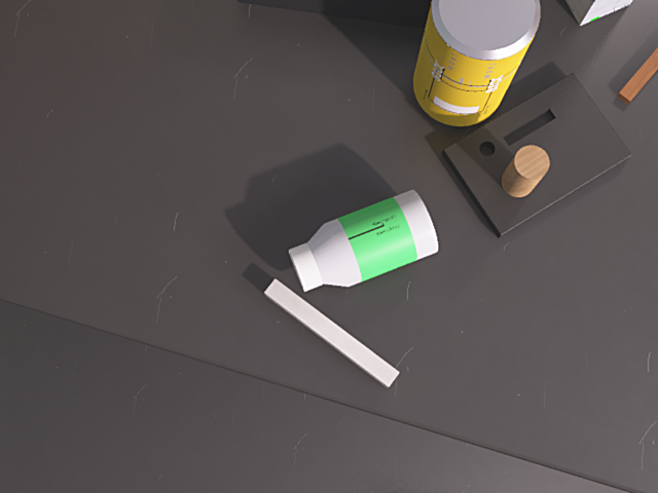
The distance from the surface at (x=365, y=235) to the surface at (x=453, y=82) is 11.4 centimeters.
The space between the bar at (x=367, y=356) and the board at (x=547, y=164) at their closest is 11.9 centimeters.
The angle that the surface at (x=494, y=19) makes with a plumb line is 90 deg.
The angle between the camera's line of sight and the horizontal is 77 deg.
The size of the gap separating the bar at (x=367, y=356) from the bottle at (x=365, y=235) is 0.6 centimeters.
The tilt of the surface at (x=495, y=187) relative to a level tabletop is 0 deg.
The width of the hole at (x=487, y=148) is 1.1 centimeters.
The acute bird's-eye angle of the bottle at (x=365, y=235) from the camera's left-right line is 22 deg.
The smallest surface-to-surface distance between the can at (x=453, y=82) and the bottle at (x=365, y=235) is 6.2 centimeters.
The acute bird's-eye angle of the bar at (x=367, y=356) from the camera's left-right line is 37 deg.
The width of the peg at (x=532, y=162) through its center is 2.3 centimeters.
